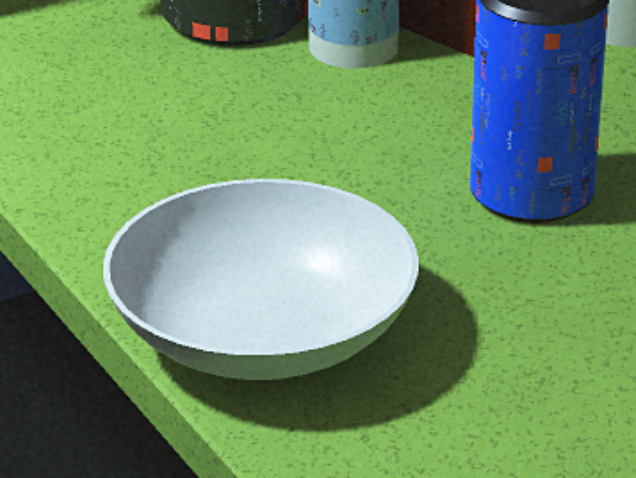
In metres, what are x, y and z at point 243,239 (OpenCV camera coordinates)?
(-0.037, 0.000, 1.121)

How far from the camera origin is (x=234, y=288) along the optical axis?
1106mm

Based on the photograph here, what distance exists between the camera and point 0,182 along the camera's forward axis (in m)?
1.196

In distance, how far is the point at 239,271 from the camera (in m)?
1.114

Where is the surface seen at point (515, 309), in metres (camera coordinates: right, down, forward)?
(0.096, 0.034, 1.097)

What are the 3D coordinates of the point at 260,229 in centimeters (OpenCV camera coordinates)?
(-2.8, -0.5, 112.2)

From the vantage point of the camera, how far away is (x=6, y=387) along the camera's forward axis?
83.97 inches

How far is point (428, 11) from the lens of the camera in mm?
1319

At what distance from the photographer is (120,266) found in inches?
42.30

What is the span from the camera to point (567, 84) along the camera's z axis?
111.4 centimetres

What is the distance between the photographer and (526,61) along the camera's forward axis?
3.629 ft

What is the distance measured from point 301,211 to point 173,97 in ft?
0.589

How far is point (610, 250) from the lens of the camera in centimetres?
114.0
